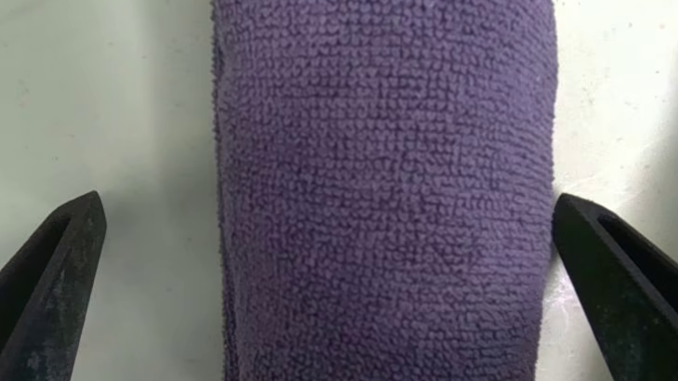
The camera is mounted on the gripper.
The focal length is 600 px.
the rolled cloth seen at 385,175 depth value (cm) = 8.3
the spot at 351,154 distance from viewpoint (cm) = 8.3
the spot at 33,322 distance from the rolled cloth seen at 385,175 (cm) = 5.3
the spot at 33,322/the spot at 26,236 farther from lens = spot at 26,236
the spot at 306,28 / the spot at 478,67 distance (cm) = 2.4
